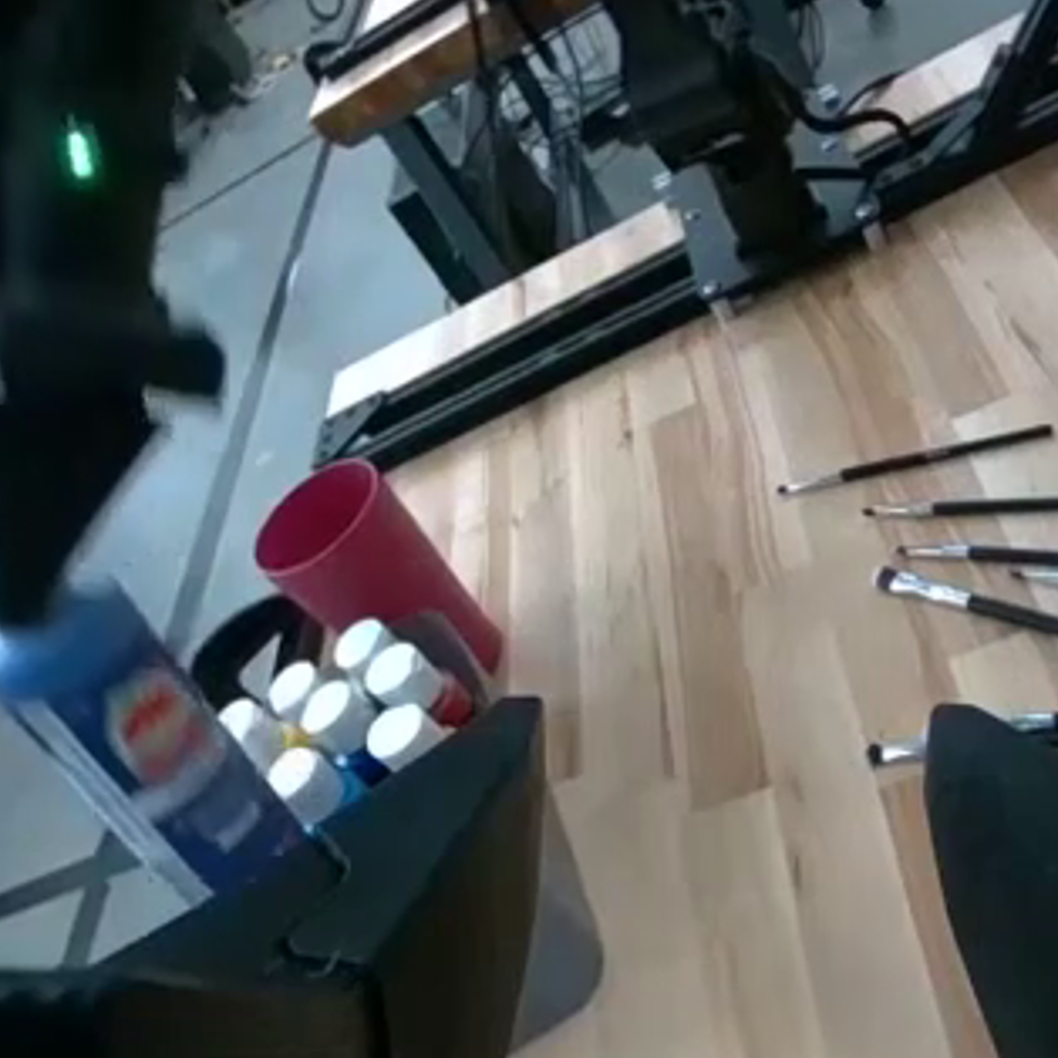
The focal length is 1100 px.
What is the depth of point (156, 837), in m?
0.356
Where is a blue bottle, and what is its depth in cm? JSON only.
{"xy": [82, 675], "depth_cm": 32.2}
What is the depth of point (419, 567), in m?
0.554
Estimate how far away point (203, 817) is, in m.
0.365
